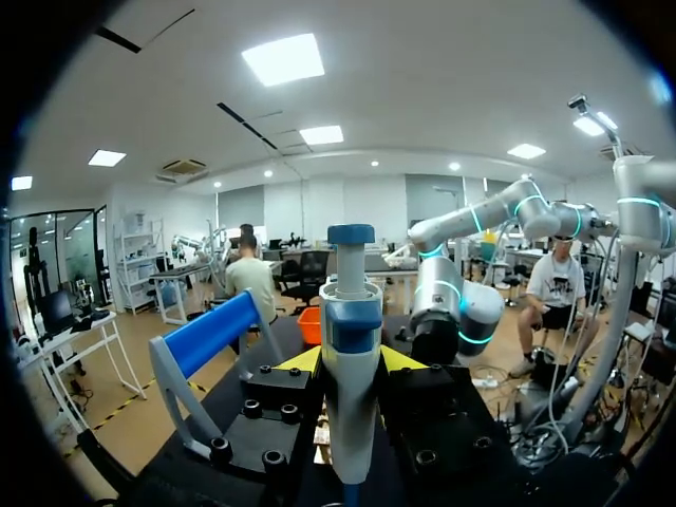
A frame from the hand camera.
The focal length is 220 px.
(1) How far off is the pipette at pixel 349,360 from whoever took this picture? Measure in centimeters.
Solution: I'd say 8.0 cm.
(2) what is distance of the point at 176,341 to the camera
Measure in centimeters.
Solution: About 23.8 cm.
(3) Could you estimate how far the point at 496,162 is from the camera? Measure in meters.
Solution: About 3.649 m.
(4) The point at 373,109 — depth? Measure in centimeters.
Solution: It's roughly 230.3 cm from the lens.
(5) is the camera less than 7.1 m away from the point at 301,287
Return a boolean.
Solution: True
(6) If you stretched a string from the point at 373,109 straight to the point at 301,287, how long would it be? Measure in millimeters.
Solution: The distance is about 2509 mm.
